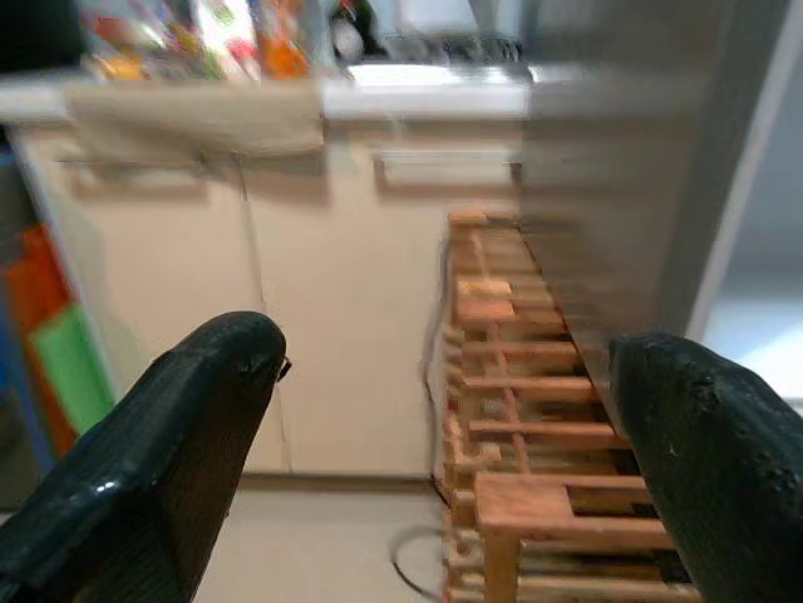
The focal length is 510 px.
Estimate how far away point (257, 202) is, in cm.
71.9
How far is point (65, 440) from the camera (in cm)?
86.0
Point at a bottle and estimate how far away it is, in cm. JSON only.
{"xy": [353, 19], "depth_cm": 98.7}
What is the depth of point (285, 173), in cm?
69.8
